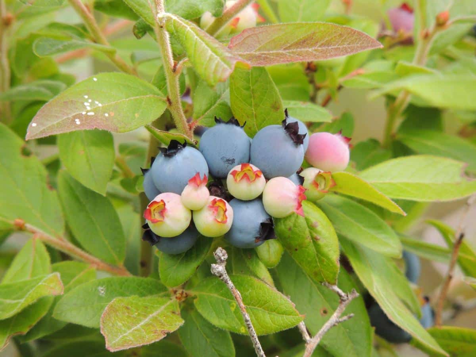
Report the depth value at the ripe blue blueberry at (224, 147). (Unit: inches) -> About 4.6 in from the camera.
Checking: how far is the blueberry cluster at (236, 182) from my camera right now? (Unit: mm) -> Approximately 113 mm.
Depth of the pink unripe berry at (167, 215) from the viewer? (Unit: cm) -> Its depth is about 11.0 cm.
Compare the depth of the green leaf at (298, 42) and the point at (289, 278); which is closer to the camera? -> Going with the green leaf at (298, 42).
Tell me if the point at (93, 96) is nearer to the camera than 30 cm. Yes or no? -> yes
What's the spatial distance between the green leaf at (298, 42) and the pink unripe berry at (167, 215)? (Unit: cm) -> The distance is about 3.3 cm.
